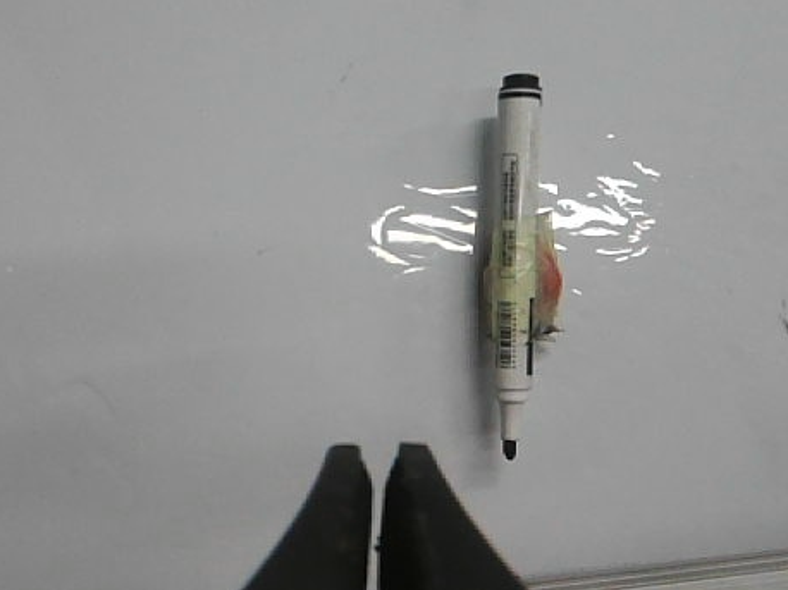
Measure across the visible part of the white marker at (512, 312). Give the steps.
Physical span ~ 13.9 cm
Opposite edges: (510, 458), (517, 74)
Apparent span = sqrt((517 - 510)**2 + (458 - 74)**2) = 384 px
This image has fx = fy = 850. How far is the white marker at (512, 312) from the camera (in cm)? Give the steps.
Depth = focal length * physical span / apparent span = 850 * 13.9 / 384 = 30.8 cm
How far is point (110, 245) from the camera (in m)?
0.313
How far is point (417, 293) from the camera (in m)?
0.323
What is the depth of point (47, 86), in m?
0.309
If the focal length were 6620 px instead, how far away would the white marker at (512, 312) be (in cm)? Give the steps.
Depth = focal length * physical span / apparent span = 6620 * 13.9 / 384 = 239.6 cm
